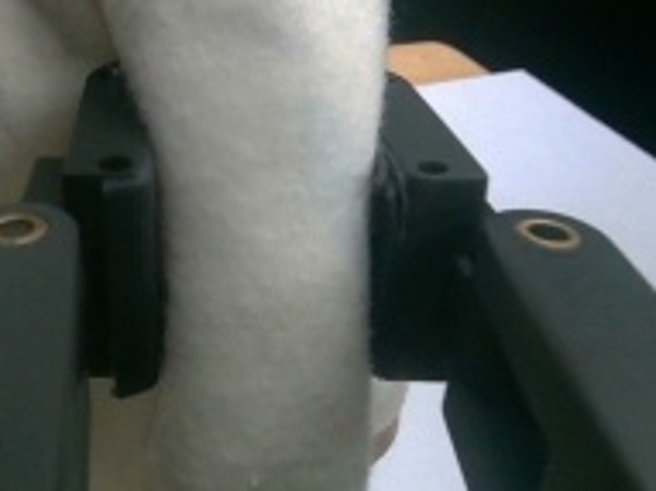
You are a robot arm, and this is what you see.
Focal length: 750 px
How far is point <204, 32> from where the picture was taken, in cm?
=> Point <204, 32> sits about 8.4 centimeters away.
Tell me how far it is between point <314, 132> and point <300, 193>. Measure in cm.
=> Somewhere around 0.7 centimeters.
How far is point <77, 8> from me, looking through this camera, in cm?
=> Approximately 10.1 centimeters.
